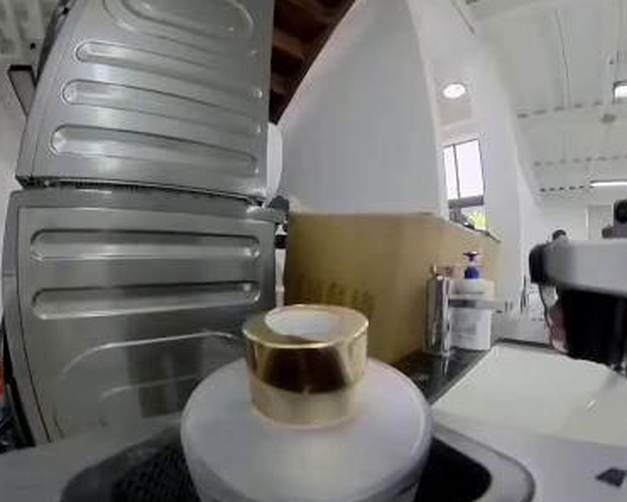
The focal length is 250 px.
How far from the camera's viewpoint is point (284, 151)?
193.2 cm

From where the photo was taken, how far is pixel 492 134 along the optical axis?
155.4 cm

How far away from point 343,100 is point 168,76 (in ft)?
4.21

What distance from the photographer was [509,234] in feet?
4.83

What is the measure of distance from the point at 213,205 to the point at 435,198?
93.9cm

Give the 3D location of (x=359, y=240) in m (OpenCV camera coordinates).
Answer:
(0.114, -0.026, 0.636)

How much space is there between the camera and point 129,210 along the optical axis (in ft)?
1.23

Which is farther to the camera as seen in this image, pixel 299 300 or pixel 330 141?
pixel 330 141

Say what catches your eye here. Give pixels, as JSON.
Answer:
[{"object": "bottle", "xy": [305, 475]}]

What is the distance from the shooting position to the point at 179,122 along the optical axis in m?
0.43

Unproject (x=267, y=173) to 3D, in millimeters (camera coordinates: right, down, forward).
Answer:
(-107, -186, 595)

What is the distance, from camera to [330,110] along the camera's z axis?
5.079 ft

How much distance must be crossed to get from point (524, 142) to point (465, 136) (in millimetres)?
3698

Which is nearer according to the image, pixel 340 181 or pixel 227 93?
pixel 227 93

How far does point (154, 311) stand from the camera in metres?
0.39

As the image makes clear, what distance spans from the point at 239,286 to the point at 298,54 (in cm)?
167.0

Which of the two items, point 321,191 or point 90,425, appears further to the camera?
point 321,191

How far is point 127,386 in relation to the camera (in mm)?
343
